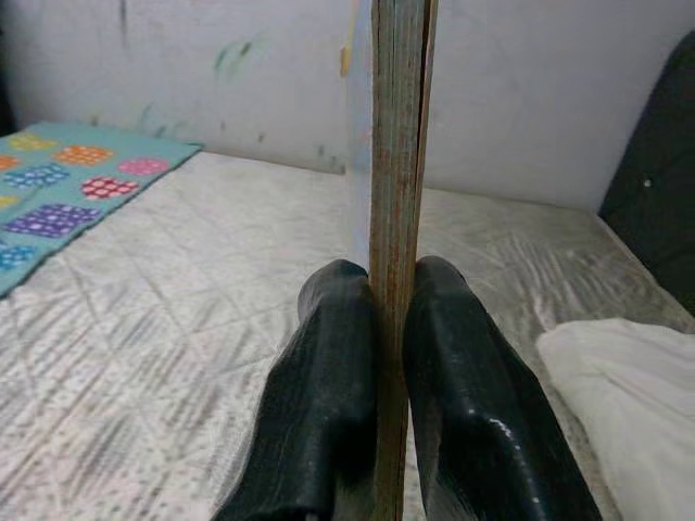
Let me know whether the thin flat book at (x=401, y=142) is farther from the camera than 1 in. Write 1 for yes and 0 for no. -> 1
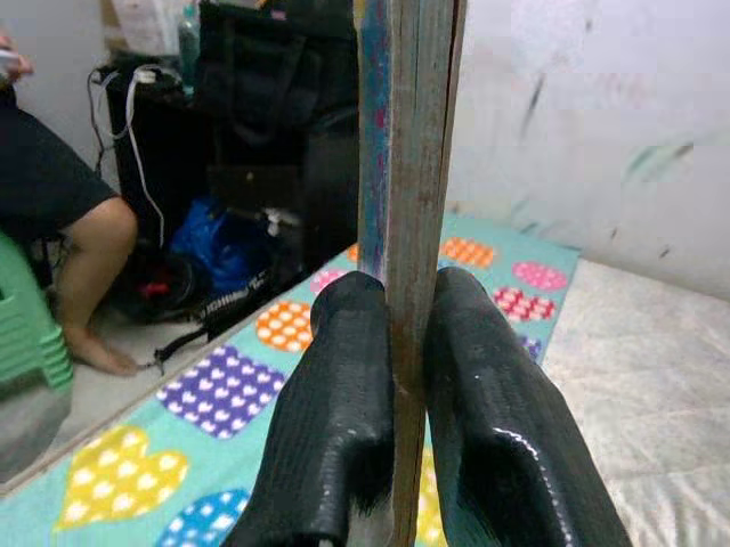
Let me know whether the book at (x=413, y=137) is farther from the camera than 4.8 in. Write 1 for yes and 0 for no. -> 0
